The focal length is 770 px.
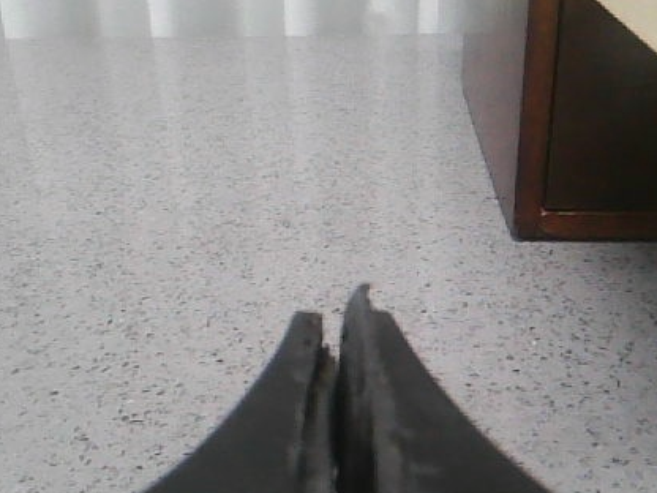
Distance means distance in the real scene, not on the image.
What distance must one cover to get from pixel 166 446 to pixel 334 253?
127mm

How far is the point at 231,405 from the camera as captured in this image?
0.824 ft

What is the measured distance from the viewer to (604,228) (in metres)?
0.337

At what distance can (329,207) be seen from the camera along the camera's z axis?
0.382 m

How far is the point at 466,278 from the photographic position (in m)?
0.316

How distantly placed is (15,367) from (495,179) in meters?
0.237

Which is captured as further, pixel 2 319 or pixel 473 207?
pixel 473 207

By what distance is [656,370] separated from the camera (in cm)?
26.0

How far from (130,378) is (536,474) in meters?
0.133

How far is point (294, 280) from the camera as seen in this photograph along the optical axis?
31.9 centimetres

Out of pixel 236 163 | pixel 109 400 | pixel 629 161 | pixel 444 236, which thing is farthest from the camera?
pixel 236 163

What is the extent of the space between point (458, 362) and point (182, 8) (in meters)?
0.574

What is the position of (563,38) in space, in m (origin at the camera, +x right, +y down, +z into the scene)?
(0.094, -0.083, 0.303)

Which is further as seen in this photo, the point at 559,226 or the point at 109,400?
the point at 559,226

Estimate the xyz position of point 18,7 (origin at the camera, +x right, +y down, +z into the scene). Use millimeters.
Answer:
(-300, -232, 747)

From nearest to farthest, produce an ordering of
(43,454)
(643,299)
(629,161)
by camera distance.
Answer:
(43,454), (643,299), (629,161)

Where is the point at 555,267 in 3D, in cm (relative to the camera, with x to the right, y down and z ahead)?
(9.4, 0.9, 32.2)

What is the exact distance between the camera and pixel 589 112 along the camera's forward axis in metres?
0.315

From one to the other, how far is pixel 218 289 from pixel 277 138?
0.184 m

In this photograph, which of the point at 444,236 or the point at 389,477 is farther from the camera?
the point at 444,236

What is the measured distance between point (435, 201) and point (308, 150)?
0.102 meters

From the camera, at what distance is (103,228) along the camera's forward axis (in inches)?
14.61

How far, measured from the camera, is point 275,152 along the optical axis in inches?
17.91
